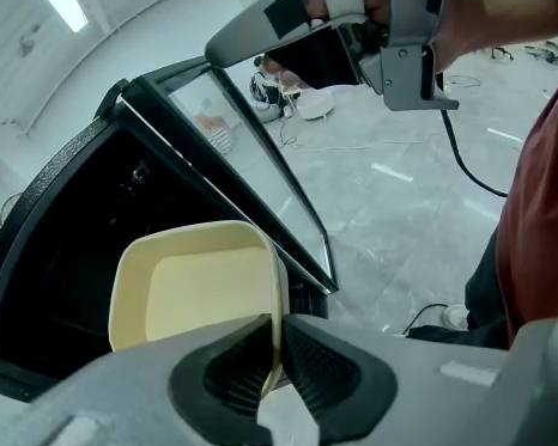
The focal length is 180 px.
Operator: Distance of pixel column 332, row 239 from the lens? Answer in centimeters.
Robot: 108.4 cm
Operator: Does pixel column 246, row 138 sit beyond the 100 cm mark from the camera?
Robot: nope
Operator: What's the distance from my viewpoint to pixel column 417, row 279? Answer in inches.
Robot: 29.1 in
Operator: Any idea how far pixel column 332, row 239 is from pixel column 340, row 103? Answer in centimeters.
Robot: 190.2 cm
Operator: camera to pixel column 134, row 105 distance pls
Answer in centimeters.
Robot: 18.8 cm
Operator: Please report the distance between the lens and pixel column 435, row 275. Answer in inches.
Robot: 27.6 in
